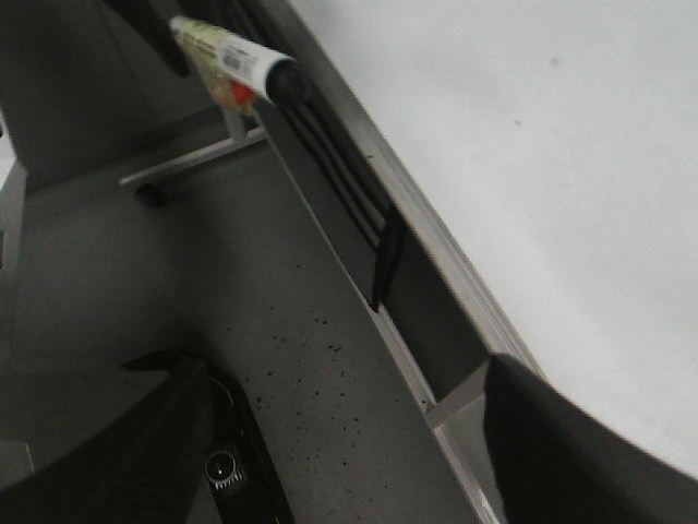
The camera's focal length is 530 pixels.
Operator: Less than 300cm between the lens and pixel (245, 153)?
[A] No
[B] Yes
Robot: B
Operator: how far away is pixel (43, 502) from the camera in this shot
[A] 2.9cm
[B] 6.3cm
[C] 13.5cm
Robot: B
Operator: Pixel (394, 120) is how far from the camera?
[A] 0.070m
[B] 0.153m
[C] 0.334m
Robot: C
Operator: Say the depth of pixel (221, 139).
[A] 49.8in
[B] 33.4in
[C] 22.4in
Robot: A
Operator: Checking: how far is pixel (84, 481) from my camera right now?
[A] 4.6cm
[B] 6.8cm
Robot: B
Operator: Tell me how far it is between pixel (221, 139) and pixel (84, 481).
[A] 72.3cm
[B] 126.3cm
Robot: B
